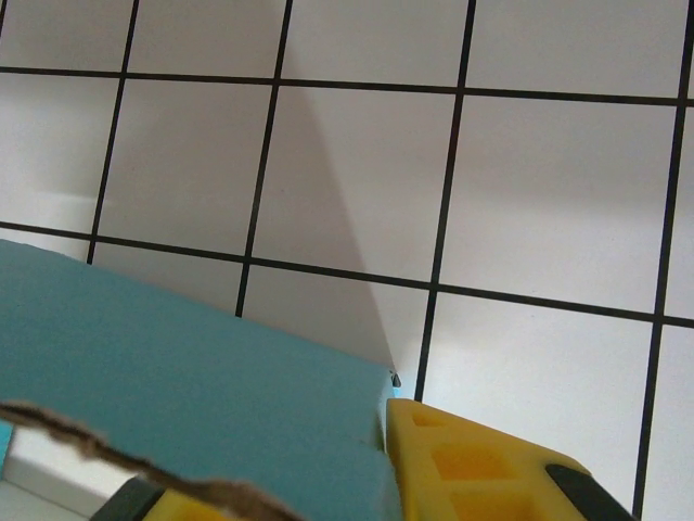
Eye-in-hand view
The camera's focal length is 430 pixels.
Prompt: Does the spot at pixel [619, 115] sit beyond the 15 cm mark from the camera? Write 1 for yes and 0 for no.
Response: 1

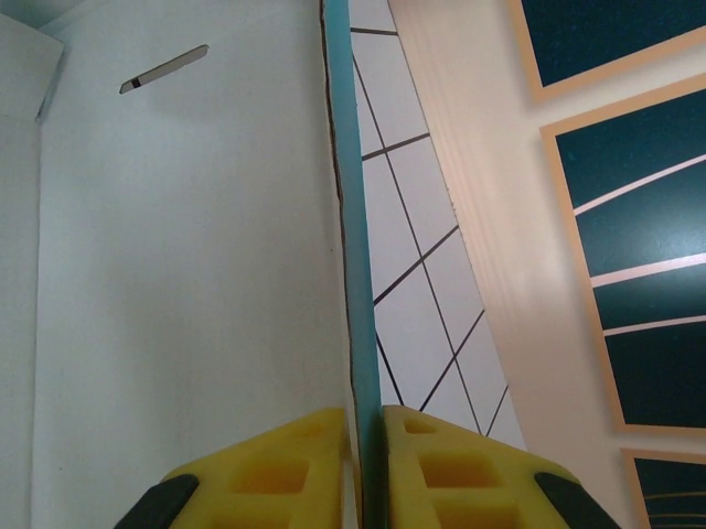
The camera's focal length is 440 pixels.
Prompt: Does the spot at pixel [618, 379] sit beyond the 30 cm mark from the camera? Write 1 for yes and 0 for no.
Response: 1

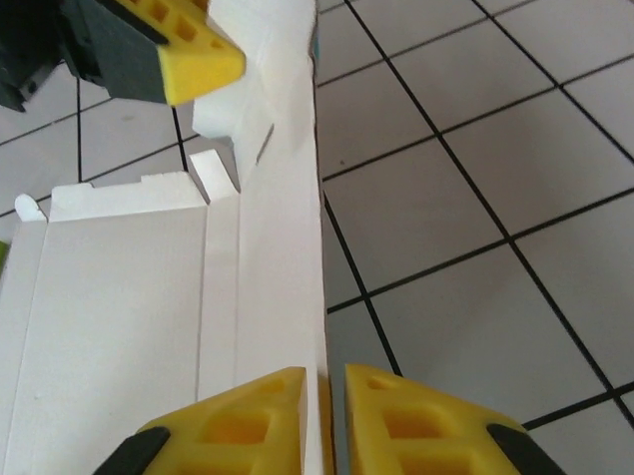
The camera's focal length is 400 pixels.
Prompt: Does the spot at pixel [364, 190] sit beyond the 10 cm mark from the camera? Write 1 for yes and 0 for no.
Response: 1

